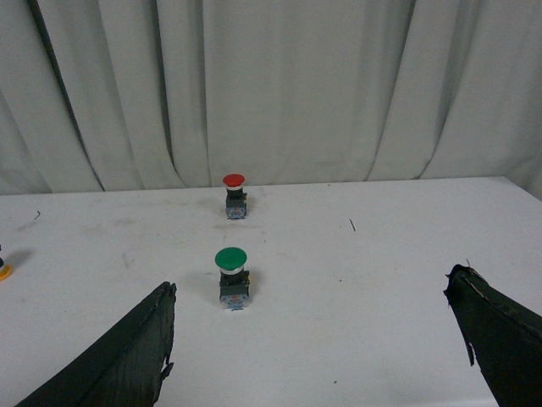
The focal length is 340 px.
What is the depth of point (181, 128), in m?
0.624
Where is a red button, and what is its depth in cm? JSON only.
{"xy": [232, 180], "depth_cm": 58.6}
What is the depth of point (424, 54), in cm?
57.1
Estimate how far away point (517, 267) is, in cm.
49.8
